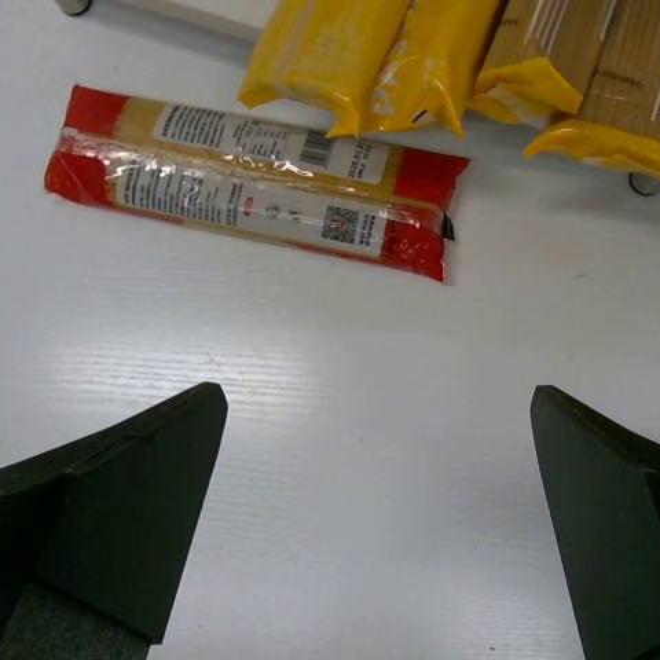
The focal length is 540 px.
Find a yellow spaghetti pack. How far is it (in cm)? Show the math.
Pixel: (536, 74)
Endpoints: (495, 37), (591, 73)
Span in the image = √((591 - 495)² + (73 - 37)²) = 103 px
True span ≈ 5.5 cm
Depth = focal length · true span / span in the image = 540 · 5.5 / 103 = 28.8 cm
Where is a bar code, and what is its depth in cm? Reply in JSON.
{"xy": [316, 154], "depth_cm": 36.7}
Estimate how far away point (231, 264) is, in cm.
38.3
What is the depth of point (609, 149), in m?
0.292
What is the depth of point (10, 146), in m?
0.403
